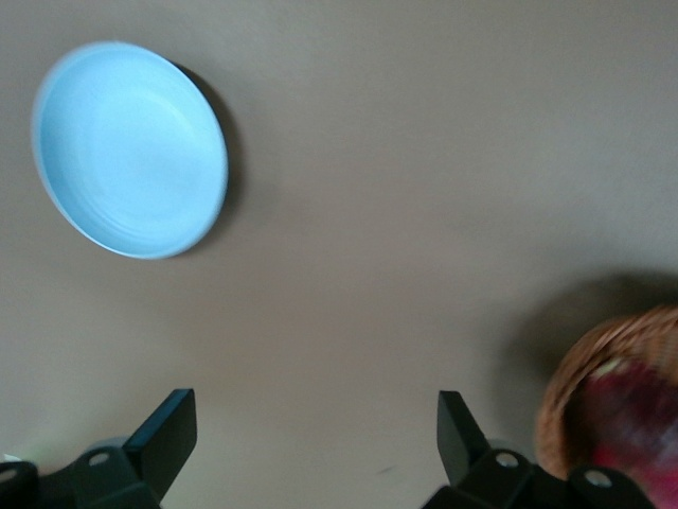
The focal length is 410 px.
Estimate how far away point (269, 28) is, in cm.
36.0
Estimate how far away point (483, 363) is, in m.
0.42
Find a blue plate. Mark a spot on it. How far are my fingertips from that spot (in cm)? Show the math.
Where the fingertips would meet: pixel (316, 414), depth ≈ 16.4 cm
Blue plate: pixel (130, 147), depth ≈ 40.7 cm
Forward = object depth − fingertip depth = 40.7 − 16.4 = 24.3 cm
Right of the fingertips ≈ -20.1 cm
Down from the fingertips ≈ -17.3 cm
Total distance = √(forward² + right² + down²) = √(24.3² + (-20.1)² + (-17.3)²) = 36.0 cm
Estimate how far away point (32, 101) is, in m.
0.42
